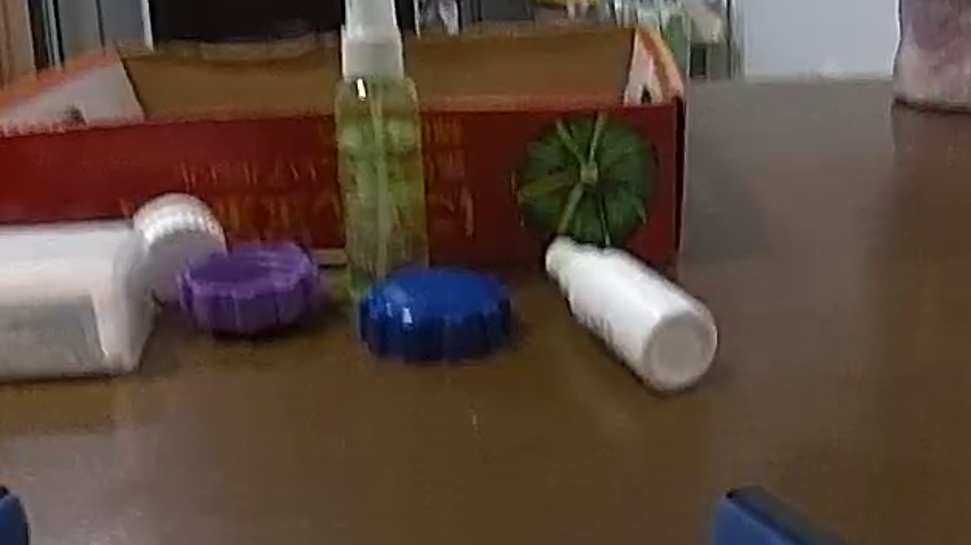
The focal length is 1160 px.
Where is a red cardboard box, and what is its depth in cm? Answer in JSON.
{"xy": [219, 166], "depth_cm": 48.4}
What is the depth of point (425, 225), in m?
0.454
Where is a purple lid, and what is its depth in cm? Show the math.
Position in the image: (250, 290)
Edge pixels: (177, 291), (325, 291)
Span in the image = 325 - 177 = 148 px
Real span ≈ 5.6 cm
Distance from the camera = focal length · real span / span in the image = 1160 · 5.6 / 148 = 43.9 cm
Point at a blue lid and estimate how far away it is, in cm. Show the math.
Position in the image: (435, 313)
Edge pixels: (355, 315), (514, 315)
Span in the image = 514 - 355 = 159 px
Real span ≈ 5.6 cm
Distance from the camera = focal length · real span / span in the image = 1160 · 5.6 / 159 = 40.9 cm
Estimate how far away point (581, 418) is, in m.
0.349
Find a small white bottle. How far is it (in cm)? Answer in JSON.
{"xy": [629, 308], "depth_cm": 36.9}
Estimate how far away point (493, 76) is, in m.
0.681
